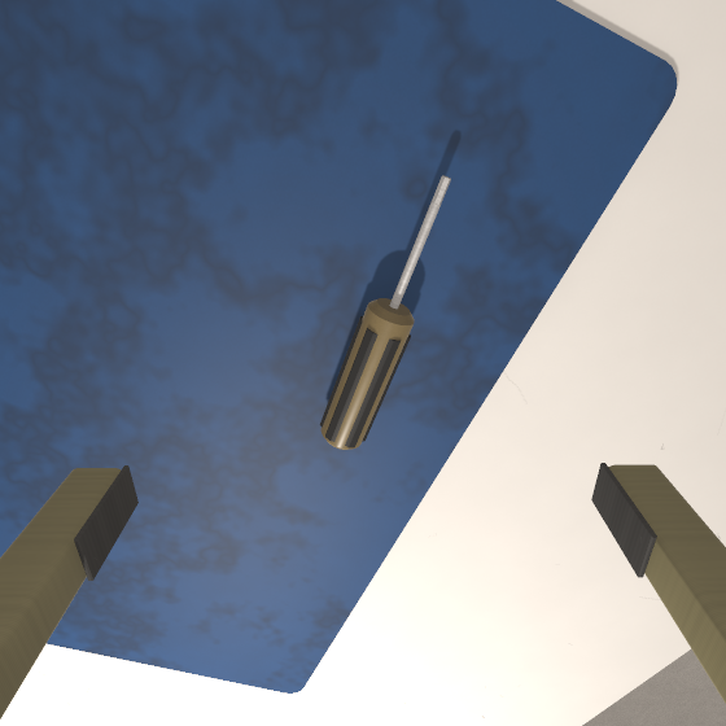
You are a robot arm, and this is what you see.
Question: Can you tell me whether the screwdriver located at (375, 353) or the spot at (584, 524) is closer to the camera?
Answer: the screwdriver located at (375, 353)

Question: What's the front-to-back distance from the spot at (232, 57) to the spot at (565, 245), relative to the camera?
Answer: approx. 0.034 meters

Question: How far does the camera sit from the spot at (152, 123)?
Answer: approx. 0.183 meters

